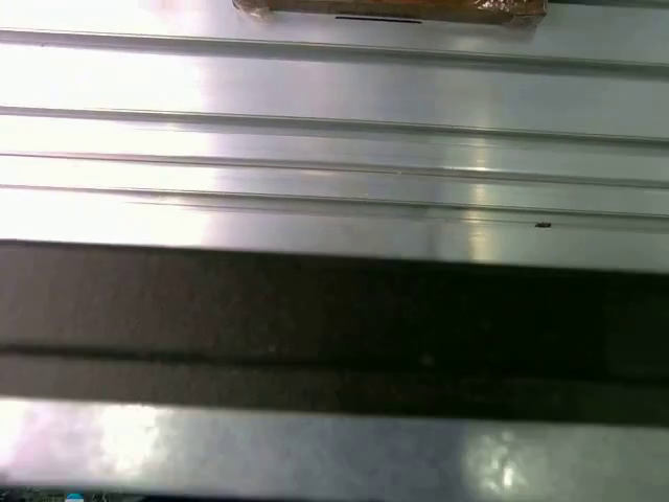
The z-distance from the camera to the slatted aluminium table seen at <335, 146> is 21.6cm.
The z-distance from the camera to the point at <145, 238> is 21.5cm.
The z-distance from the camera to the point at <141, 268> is 21.7cm.
